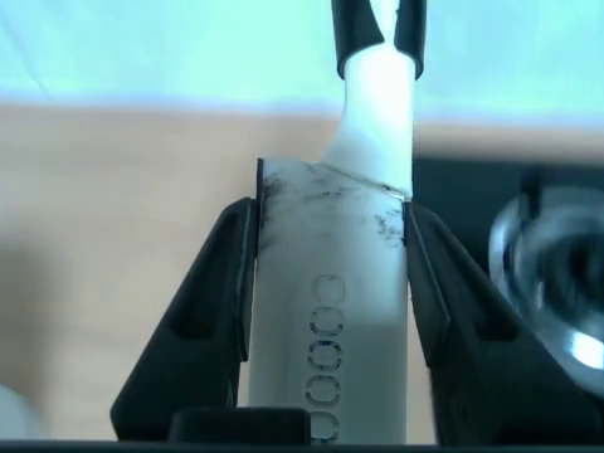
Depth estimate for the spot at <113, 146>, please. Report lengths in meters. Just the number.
0.553
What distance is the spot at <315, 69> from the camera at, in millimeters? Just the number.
494
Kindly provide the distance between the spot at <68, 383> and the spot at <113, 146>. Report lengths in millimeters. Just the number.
311
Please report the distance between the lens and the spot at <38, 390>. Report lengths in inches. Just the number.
14.7
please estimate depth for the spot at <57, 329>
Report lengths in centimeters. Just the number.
40.4
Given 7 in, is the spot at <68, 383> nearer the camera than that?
no
